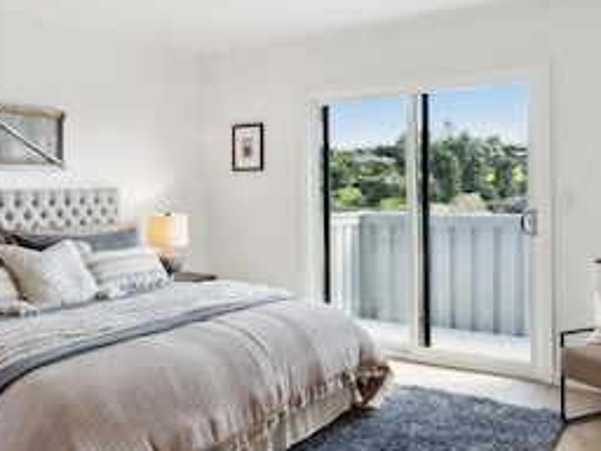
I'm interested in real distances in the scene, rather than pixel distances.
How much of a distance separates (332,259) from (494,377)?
59.1 inches

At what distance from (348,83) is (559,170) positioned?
1622 millimetres

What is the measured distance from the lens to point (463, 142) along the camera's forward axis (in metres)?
4.33

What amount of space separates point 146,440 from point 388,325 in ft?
9.85

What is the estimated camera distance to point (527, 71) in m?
3.97

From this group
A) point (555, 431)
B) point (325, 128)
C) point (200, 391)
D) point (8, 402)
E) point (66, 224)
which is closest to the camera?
point (8, 402)

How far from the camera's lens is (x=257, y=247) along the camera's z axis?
5160mm

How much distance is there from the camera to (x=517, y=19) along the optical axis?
3.99m

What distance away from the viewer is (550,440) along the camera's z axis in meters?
3.12

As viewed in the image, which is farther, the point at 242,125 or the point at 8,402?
the point at 242,125

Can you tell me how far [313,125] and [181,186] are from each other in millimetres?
1231

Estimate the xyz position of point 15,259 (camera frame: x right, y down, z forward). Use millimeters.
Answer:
(-1491, 171, 3238)

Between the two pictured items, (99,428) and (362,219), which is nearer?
(99,428)

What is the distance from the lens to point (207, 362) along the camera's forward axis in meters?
2.43

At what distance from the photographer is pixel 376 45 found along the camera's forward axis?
4534mm

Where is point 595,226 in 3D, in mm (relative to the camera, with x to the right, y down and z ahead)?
(1795, -3, 3854)

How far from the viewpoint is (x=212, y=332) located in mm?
2657

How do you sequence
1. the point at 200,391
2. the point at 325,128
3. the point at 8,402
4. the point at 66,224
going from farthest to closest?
1. the point at 325,128
2. the point at 66,224
3. the point at 200,391
4. the point at 8,402

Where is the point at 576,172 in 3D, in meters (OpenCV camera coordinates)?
(1.70, -0.34, 3.88)

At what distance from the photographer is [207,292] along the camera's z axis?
347 centimetres

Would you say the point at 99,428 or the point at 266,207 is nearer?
the point at 99,428

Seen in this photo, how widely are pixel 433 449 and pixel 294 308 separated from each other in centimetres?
92

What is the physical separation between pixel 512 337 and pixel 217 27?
3008 millimetres
